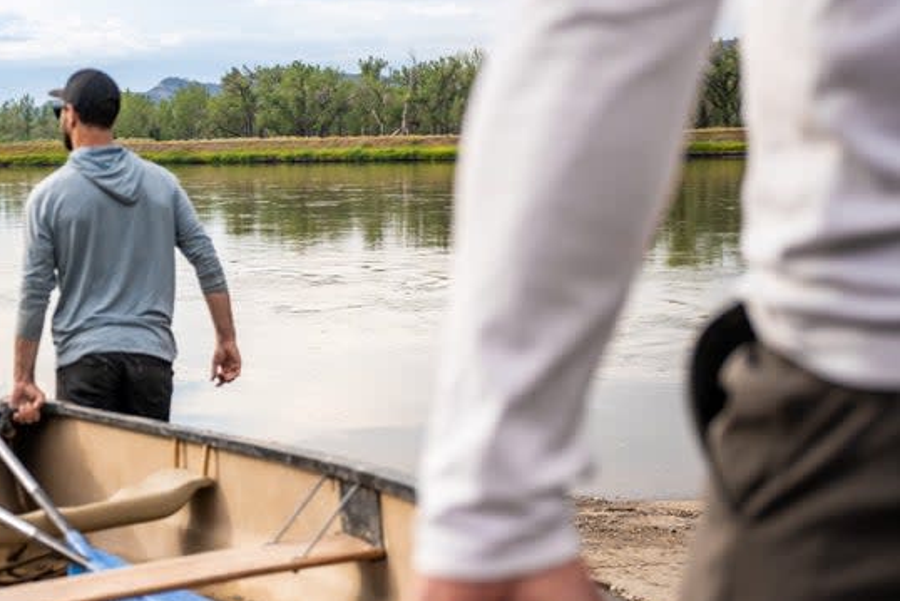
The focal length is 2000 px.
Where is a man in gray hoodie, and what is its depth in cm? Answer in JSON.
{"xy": [109, 270], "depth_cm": 498.3}
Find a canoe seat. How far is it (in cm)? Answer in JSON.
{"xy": [82, 518], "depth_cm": 408.9}
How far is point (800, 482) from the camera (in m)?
1.82
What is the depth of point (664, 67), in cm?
179.7
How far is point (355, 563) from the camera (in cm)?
361.9
